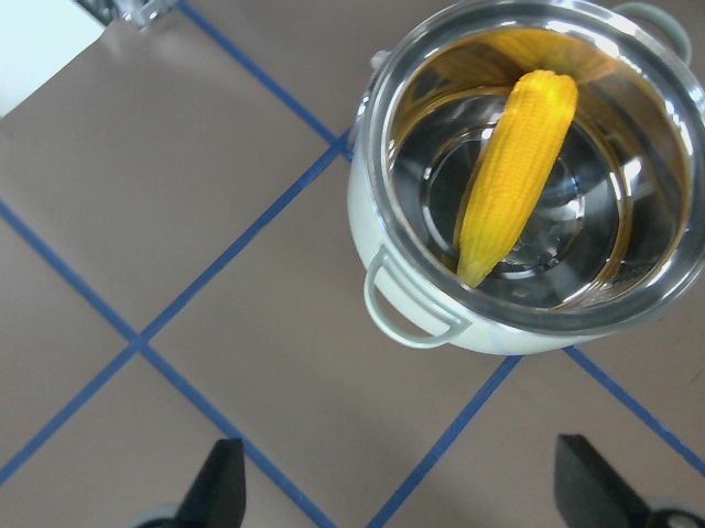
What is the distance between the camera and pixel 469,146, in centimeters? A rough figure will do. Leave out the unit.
42
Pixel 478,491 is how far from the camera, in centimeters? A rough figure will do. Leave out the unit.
41
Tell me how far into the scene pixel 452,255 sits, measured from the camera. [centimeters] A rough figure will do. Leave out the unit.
40
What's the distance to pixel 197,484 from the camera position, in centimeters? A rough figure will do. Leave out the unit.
12
